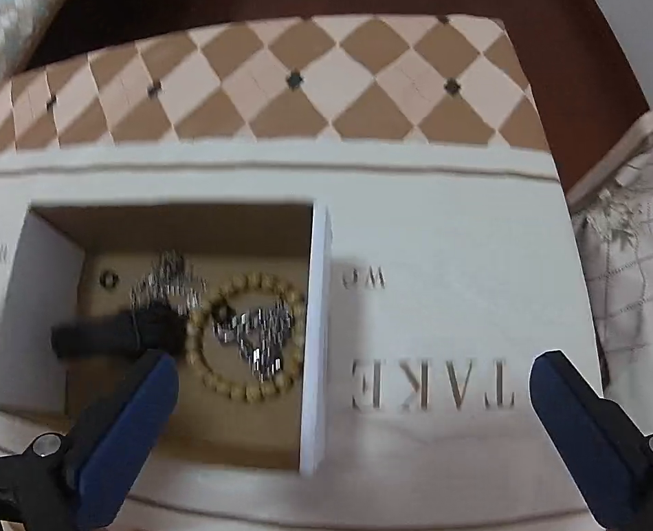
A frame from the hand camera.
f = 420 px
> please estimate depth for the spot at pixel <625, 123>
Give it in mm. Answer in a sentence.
From the lens, the spot at pixel <625, 123> is about 790 millimeters away.
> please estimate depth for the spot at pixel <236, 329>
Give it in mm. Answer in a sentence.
From the lens, the spot at pixel <236, 329> is about 243 millimeters away.
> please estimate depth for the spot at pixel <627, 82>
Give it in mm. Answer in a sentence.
From the lens, the spot at pixel <627, 82> is about 752 millimeters away.
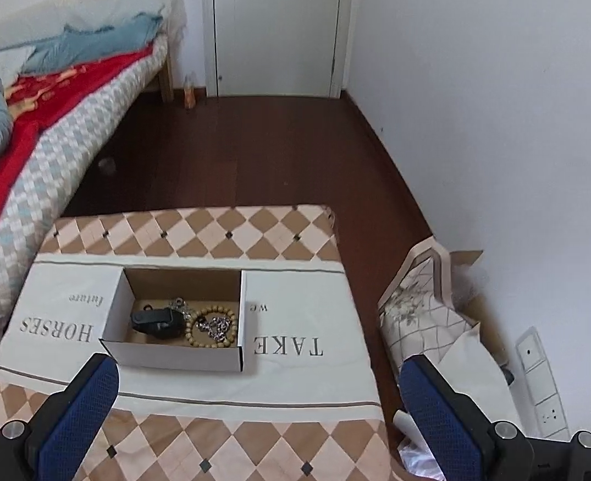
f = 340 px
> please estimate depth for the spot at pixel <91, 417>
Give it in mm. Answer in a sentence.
From the lens, the spot at pixel <91, 417> is about 77 millimeters away.
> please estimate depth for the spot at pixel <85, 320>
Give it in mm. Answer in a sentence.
From the lens, the spot at pixel <85, 320> is about 437 millimeters away.
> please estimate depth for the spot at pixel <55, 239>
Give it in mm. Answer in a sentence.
From the lens, the spot at pixel <55, 239> is about 548 millimeters away.
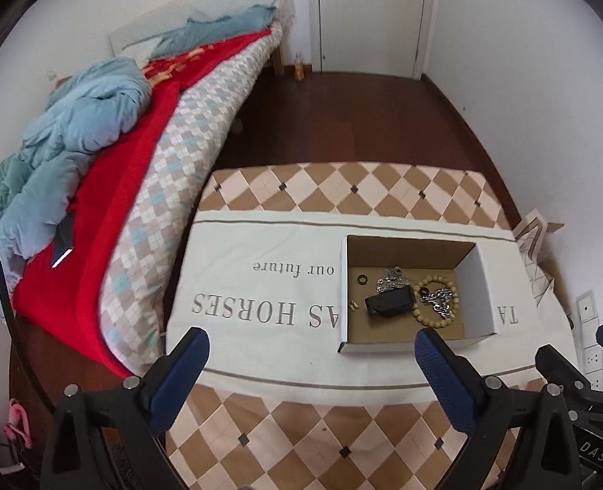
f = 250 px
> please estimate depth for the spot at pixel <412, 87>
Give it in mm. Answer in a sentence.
From the lens, the spot at pixel <412, 87> is about 1566 millimeters away.
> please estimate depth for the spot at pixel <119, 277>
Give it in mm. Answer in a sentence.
From the lens, the spot at pixel <119, 277> is about 323 millimeters away.
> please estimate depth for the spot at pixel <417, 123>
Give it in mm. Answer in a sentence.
From the lens, the spot at pixel <417, 123> is about 1275 millimeters away.
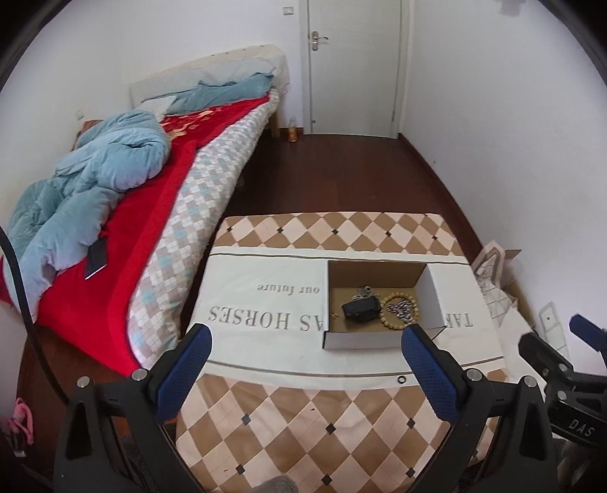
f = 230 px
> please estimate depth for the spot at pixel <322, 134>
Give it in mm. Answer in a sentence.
From the lens, the spot at pixel <322, 134> is about 2035 millimeters away.
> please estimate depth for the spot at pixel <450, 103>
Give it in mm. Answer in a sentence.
From the lens, the spot at pixel <450, 103> is about 1032 millimeters away.
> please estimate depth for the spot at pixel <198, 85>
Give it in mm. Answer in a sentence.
From the lens, the spot at pixel <198, 85> is about 1484 millimeters away.
